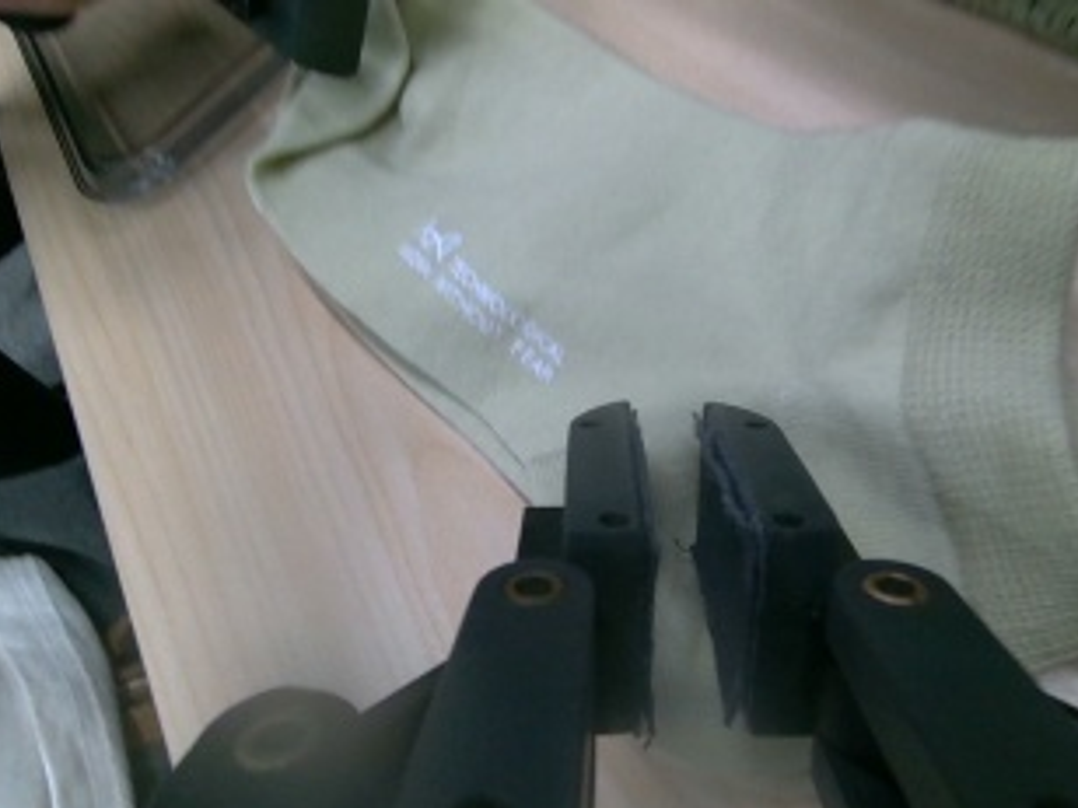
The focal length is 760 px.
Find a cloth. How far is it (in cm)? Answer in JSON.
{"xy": [582, 243], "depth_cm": 13.3}
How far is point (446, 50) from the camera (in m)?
0.181
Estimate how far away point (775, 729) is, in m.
0.074
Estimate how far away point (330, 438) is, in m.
0.156
